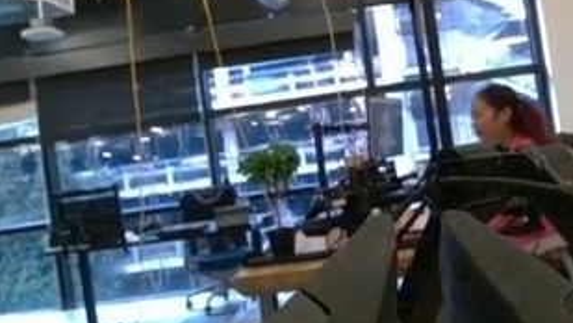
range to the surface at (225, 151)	4.76 m
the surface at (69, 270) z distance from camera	4.84 m
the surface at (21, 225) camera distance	4.93 m
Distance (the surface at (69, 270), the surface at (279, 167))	3.12 m
